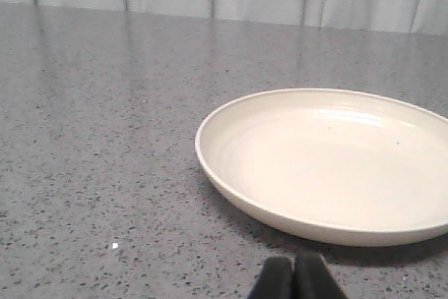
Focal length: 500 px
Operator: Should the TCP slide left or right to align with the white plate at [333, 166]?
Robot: From what I can see, right.
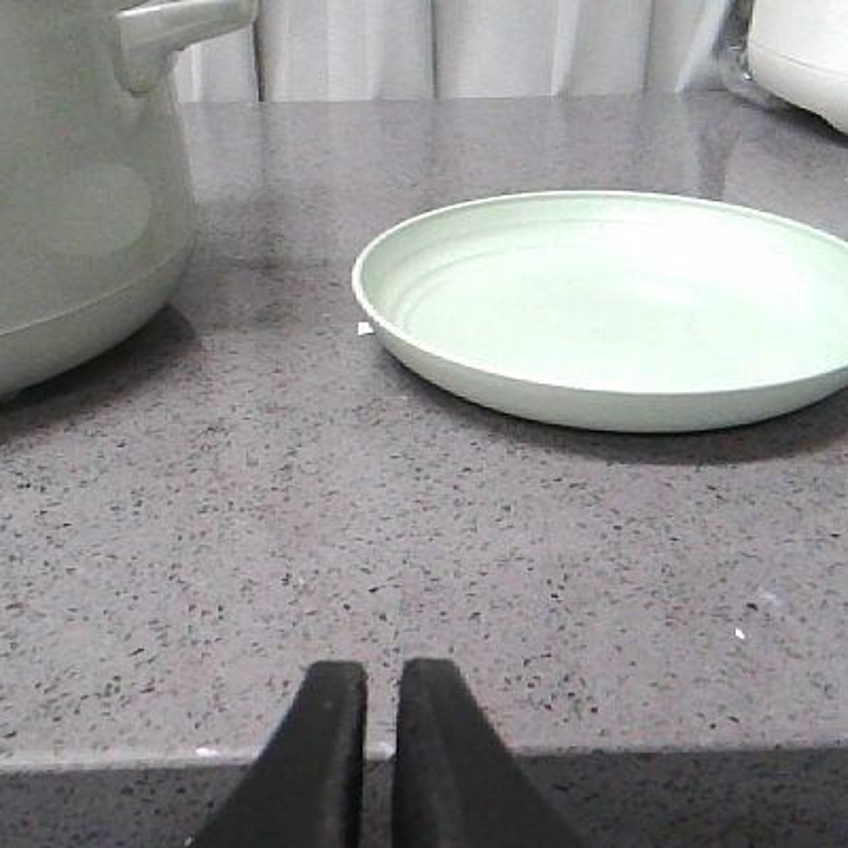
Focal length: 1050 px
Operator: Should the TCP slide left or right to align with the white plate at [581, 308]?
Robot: From what I can see, right.
